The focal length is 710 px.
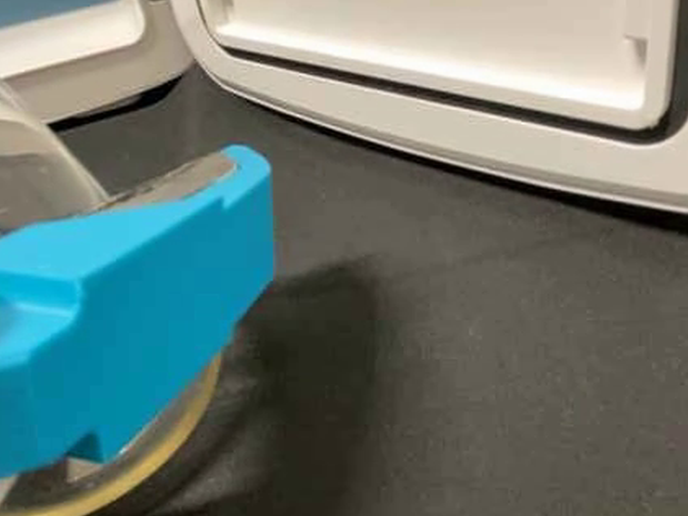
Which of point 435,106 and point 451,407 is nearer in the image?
point 451,407

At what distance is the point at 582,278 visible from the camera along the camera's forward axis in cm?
18.7

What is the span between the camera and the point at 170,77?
35.3cm

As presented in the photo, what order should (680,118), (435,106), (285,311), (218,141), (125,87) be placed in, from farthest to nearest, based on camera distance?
(125,87) → (218,141) → (435,106) → (285,311) → (680,118)

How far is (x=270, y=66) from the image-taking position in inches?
11.35

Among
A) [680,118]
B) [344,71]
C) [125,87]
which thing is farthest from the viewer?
[125,87]

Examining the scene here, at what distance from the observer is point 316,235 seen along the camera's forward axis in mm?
228

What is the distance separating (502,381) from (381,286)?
50 millimetres

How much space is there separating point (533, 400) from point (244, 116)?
7.77 inches

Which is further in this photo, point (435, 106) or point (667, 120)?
point (435, 106)

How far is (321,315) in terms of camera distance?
19.7 cm

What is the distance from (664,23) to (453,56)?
6.8 cm

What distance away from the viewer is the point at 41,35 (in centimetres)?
38.1

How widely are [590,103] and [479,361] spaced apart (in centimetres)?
7.5

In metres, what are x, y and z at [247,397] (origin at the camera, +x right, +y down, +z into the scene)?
(-0.024, 0.035, 0.178)

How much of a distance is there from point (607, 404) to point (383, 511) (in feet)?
0.178

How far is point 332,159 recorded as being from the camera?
10.50 inches

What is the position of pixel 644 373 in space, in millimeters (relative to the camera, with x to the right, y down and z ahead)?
(68, 26, 159)

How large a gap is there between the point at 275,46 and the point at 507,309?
0.491 ft

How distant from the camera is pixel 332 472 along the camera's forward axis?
0.508 feet

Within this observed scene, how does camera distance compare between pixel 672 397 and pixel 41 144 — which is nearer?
pixel 41 144

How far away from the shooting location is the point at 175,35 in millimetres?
345

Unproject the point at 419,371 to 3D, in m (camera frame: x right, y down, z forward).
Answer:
(0.018, 0.028, 0.173)
